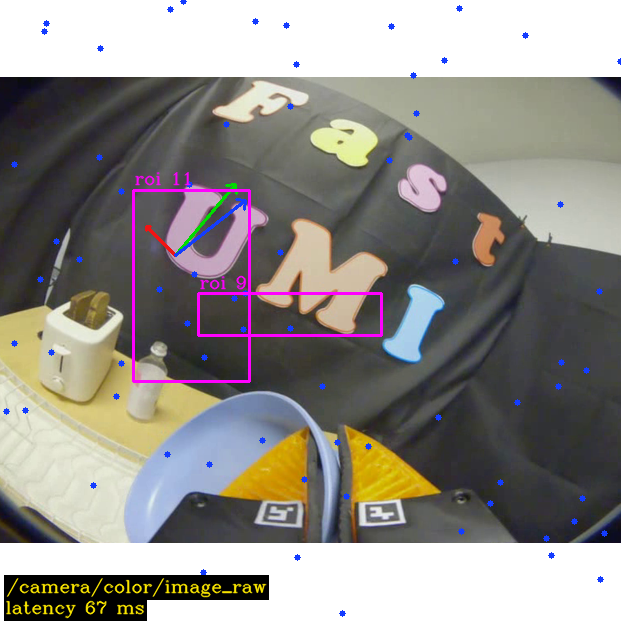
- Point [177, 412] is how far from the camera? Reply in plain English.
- The picture puts point [177, 412] at a depth of 20.7 in.
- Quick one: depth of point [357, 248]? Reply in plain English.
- The estimated depth of point [357, 248] from the camera is 32.7 in.
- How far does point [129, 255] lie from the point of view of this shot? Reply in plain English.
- From where the picture was taken, point [129, 255] is about 27.8 in away.
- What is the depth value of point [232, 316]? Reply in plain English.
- Point [232, 316] is at a depth of 30.7 in.
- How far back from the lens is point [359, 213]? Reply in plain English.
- From the viewpoint of this photo, point [359, 213] is 33.0 in away.
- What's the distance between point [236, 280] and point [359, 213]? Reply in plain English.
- distance from point [236, 280] to point [359, 213] is roughly 18.3 in
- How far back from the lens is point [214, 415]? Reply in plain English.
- The depth of point [214, 415] is 8.7 in.
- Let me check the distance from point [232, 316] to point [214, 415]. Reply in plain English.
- Point [214, 415] lies at a distance from point [232, 316] of about 22.9 in.
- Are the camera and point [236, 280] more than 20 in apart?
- Yes
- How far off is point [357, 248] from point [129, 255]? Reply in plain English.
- In the real scene, point [129, 255] and point [357, 248] are separated by 28.6 in, point to point.
